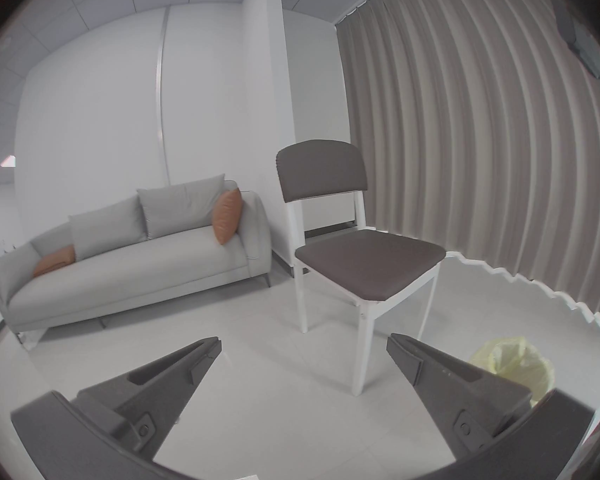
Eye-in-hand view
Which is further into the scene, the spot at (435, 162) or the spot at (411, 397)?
the spot at (435, 162)
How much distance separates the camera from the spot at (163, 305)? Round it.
3 feet
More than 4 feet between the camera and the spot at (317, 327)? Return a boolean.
false
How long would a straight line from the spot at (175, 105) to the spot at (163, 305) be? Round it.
6 feet
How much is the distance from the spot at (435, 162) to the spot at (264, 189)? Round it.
5 feet
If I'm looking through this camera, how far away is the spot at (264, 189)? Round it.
5 feet
